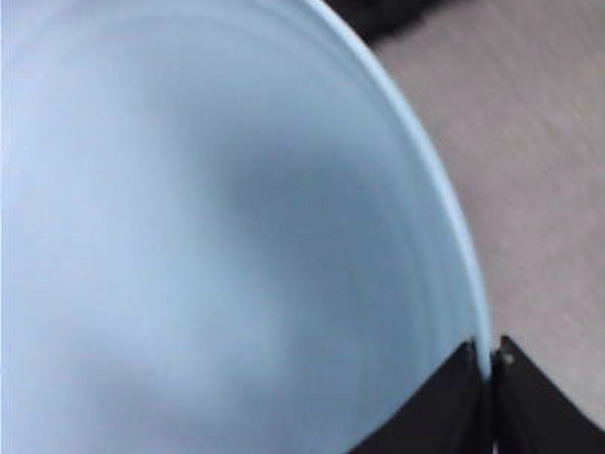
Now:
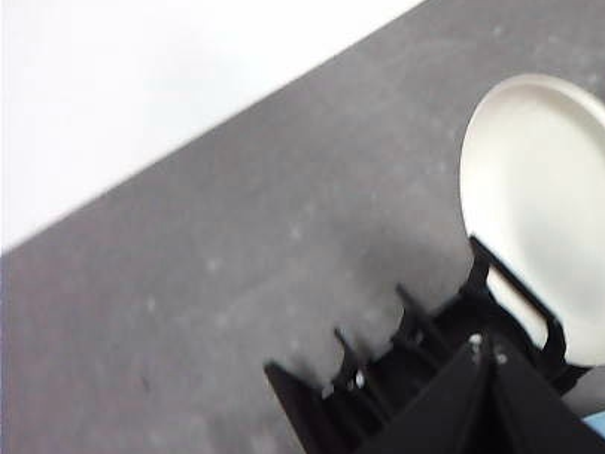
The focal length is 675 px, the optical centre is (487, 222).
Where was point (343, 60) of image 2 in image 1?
out of view
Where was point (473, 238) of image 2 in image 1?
out of view
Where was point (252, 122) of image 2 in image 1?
out of view
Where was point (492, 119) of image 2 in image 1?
out of view
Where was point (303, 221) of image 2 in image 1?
out of view
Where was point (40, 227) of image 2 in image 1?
out of view
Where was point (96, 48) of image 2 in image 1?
out of view
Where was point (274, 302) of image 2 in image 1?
out of view
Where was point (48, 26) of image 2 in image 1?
out of view
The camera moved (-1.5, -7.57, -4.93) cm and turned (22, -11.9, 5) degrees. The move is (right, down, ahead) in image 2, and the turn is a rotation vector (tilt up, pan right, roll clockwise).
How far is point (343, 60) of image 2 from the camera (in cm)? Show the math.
Same point in image 1: out of view, so can't triangulate
Estimated depth ≈ 83.2 cm
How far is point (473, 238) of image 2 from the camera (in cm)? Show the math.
Same point in image 1: out of view, so can't triangulate
Estimated depth ≈ 52.6 cm
